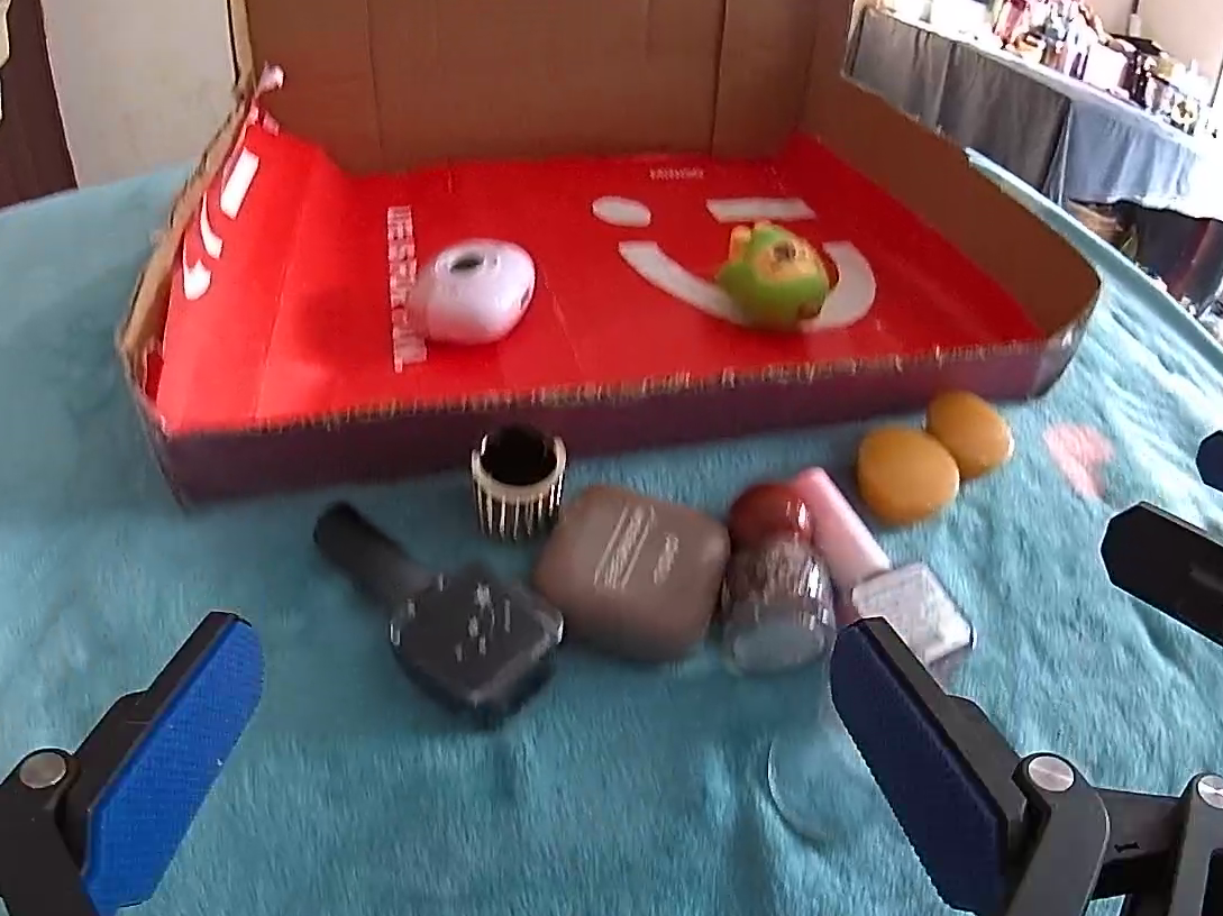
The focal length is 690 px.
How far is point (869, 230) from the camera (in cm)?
35.5
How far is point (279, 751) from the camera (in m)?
0.151
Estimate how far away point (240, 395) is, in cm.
21.8
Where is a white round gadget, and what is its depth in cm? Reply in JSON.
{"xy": [469, 298], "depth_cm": 25.7}
